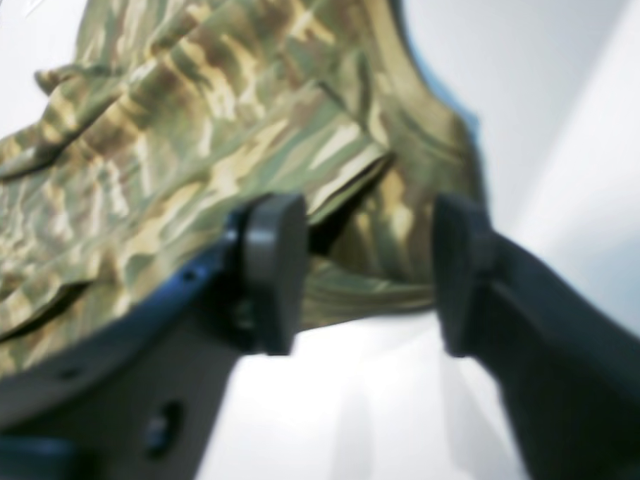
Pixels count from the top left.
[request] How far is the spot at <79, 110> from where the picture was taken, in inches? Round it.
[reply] Roughly 14 in from the viewpoint.
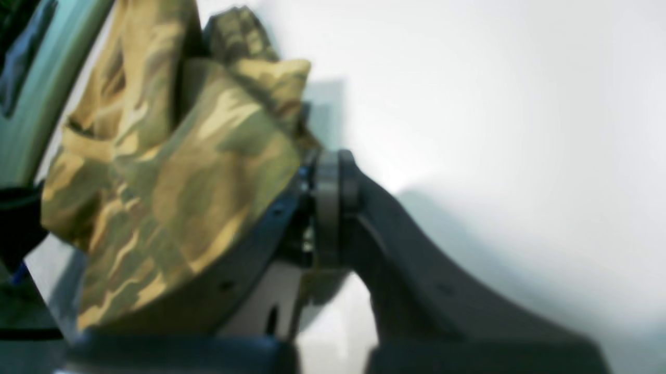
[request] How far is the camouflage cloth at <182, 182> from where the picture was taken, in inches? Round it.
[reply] Roughly 5 in from the viewpoint.
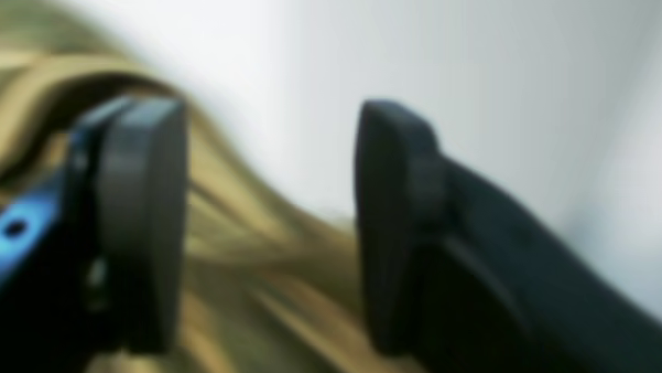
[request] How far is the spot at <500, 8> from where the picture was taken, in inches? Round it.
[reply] Roughly 9 in from the viewpoint.
